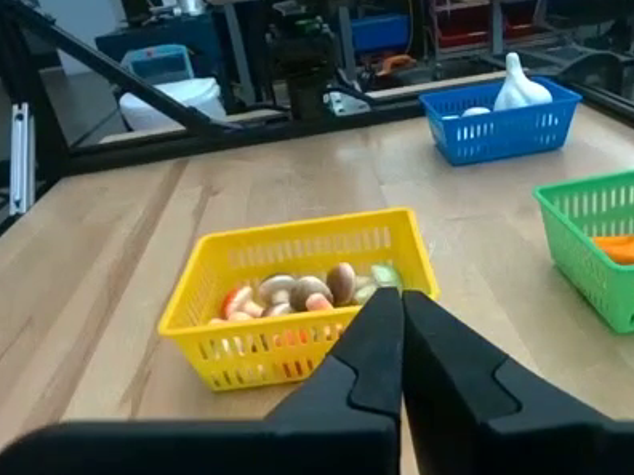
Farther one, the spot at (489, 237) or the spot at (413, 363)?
the spot at (489, 237)
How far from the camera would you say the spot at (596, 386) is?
26.9 cm
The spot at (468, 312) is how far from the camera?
34.0 cm
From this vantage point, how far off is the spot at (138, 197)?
62.6 cm
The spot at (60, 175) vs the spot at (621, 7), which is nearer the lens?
the spot at (60, 175)
